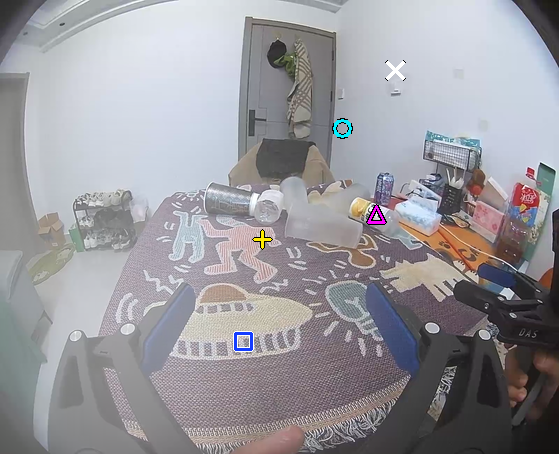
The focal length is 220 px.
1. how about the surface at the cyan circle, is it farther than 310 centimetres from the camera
No
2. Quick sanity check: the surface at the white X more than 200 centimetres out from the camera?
No
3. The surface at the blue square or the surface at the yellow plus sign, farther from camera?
The surface at the yellow plus sign
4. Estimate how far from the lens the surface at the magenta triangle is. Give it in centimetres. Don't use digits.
Fifty centimetres
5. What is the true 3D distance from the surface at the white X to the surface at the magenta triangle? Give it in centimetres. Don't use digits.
One hundred twenty-two centimetres
